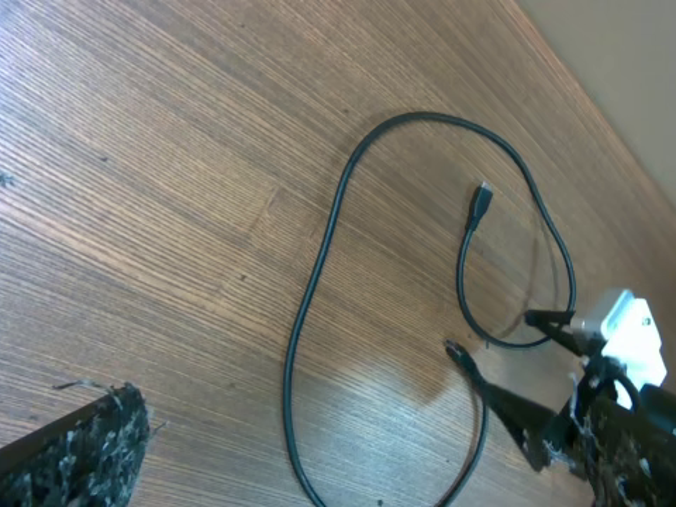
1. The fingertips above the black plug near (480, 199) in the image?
No.
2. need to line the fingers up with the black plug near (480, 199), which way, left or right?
Right, no doubt.
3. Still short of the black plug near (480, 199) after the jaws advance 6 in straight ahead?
yes
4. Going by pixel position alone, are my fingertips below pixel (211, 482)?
No.
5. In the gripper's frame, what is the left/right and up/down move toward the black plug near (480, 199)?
You'd move 3.8 in right and 2.4 in down.
